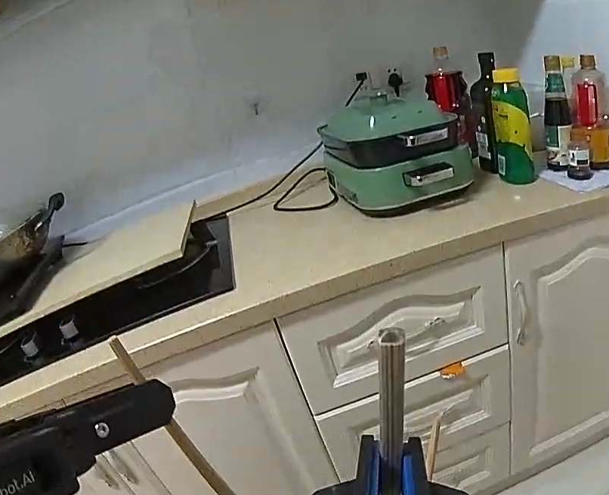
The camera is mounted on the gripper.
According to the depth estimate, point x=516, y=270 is 76 cm from the camera.
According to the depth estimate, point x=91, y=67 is 104 cm from the camera.
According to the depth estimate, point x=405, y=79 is 117 cm from the camera.
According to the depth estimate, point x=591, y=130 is 82 cm from the camera.
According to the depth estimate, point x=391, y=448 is 10 cm from the camera.
